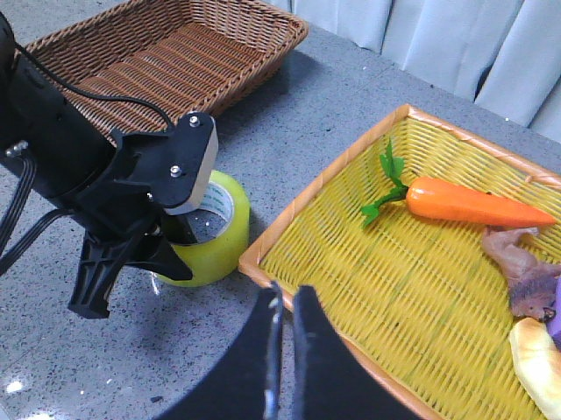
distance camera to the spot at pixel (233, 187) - 40.3 centimetres
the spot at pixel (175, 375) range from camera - 35.2 centimetres
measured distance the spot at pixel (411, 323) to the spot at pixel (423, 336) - 1.5 centimetres
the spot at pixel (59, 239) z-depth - 42.9 centimetres
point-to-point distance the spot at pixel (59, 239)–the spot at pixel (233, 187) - 18.4 centimetres
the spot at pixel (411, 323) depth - 38.4 centimetres
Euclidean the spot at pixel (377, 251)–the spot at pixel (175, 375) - 21.8 centimetres
